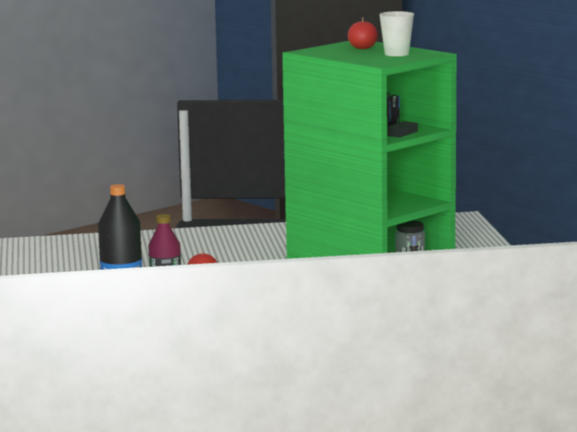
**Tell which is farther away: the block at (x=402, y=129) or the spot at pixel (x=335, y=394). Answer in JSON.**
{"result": "block at (x=402, y=129)"}

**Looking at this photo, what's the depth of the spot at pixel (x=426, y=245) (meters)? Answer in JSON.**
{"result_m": 4.03}

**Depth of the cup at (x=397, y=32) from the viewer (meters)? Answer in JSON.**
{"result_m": 3.84}

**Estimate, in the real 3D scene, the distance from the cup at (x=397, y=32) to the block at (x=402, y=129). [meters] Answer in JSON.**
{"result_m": 0.21}

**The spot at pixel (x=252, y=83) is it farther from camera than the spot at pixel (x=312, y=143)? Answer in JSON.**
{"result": true}

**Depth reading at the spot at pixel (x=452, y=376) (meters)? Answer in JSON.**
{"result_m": 3.35}

